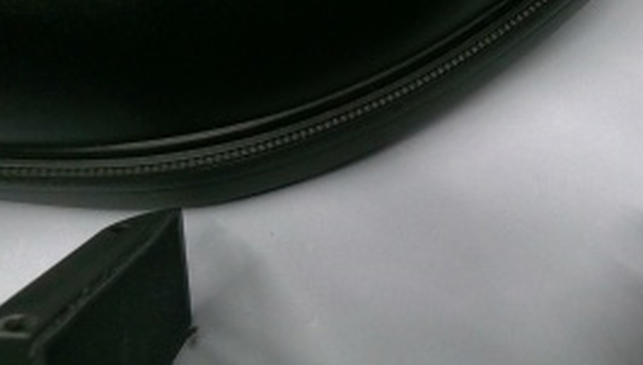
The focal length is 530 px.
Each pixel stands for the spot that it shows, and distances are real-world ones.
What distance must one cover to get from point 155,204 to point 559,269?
9.8cm

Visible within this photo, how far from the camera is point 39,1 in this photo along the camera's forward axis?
11.4 centimetres

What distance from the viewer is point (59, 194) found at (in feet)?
0.450

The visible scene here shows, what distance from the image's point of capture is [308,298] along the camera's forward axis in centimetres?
12.9

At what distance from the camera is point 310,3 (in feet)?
0.374

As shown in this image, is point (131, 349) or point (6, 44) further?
point (6, 44)

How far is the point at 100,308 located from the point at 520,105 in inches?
4.53

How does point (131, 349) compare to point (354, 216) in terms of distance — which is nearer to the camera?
point (131, 349)

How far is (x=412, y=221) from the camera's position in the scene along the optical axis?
0.132 metres

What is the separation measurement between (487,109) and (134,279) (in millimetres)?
102

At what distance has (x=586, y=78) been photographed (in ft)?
0.460

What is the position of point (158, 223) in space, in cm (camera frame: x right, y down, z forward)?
(-2.6, 0.7, 8.7)

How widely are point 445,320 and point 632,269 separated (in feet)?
0.156

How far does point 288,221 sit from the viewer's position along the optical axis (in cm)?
13.7

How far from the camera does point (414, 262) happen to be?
0.422ft

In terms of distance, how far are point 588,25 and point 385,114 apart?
0.074 metres

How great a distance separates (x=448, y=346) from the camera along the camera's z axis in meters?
0.120

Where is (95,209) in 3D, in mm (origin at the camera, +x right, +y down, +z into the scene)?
(-57, 7, 140)

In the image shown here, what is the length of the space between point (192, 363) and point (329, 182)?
5.5 centimetres

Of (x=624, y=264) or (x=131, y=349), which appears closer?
(x=131, y=349)

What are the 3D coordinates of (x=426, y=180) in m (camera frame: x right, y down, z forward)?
(0.028, -0.001, 0.136)
